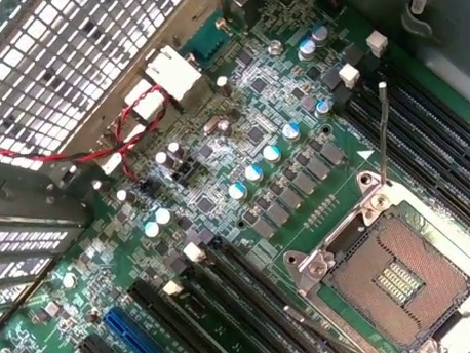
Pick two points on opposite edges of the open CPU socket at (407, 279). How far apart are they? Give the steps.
Physical size: about 6.7 cm
Edge pixels: (369, 322), (457, 225)
Size in the image = sqrt((457 - 369)^2 + (322 - 225)^2) = 131 px
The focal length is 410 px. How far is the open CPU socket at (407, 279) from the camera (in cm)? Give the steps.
Depth = focal length * physical size / size in the image = 410 * 6.7 / 131 = 21.0 cm
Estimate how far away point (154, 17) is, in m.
0.178
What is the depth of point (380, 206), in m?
0.202
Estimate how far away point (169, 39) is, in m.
0.195
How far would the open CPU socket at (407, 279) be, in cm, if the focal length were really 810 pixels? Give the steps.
Depth = focal length * physical size / size in the image = 810 * 6.7 / 131 = 41.4 cm
